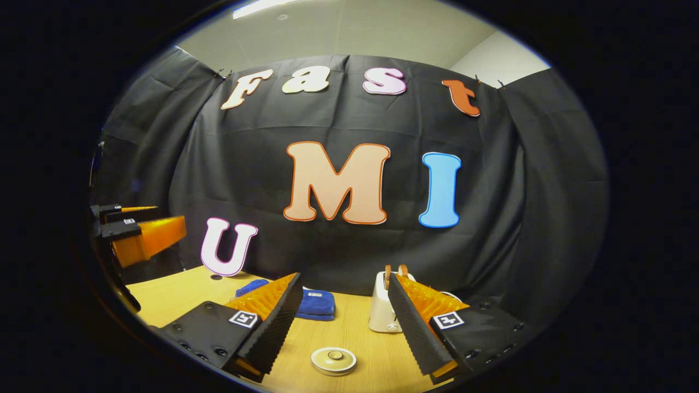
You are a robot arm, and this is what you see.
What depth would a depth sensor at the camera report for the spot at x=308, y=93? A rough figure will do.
66 cm
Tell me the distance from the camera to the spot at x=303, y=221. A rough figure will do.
65 cm
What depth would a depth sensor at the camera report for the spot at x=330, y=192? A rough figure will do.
64 cm
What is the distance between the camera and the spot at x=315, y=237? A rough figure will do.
66 cm
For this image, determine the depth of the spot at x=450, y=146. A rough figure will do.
63 cm
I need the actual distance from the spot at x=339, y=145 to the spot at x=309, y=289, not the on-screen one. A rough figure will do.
67 cm
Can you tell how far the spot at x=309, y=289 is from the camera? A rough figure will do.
63 cm
